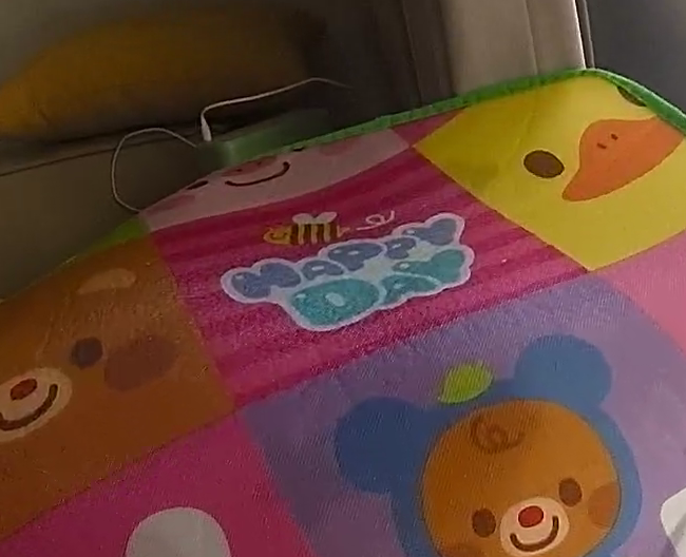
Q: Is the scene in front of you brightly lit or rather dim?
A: The scene is rather dim, especially towards the back.
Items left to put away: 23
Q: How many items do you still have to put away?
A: 23 items
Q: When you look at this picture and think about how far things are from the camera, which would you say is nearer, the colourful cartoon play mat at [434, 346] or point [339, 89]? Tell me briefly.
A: The colourful cartoon play mat at [434, 346] is the nearer one.
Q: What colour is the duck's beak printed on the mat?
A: The duck's beak is orange.
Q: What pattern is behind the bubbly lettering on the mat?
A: There are pink stripes in different shades behind the lettering.
